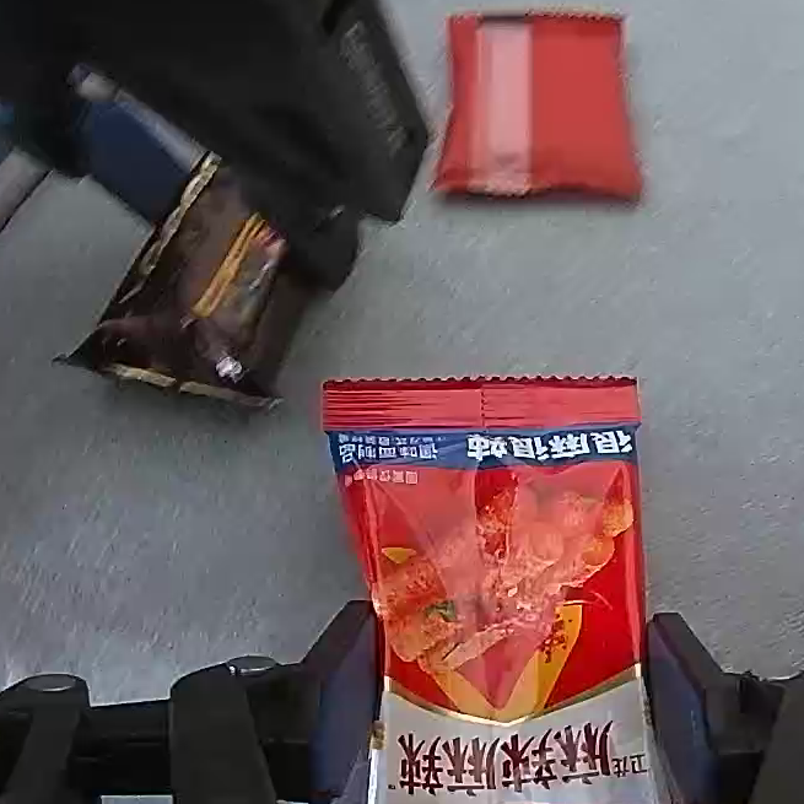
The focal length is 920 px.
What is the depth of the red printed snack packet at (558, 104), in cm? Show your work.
Actual size ~ 4.9 cm
Endpoints: (452, 101), (625, 106)
Size in the image = sqrt((625 - 452)**2 + (106 - 101)**2) = 173 px
Distance = focal length * actual size / size in the image = 920 * 4.9 / 173 = 26.1 cm
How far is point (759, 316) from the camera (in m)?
0.22
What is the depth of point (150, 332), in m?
0.19
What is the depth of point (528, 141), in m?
0.24
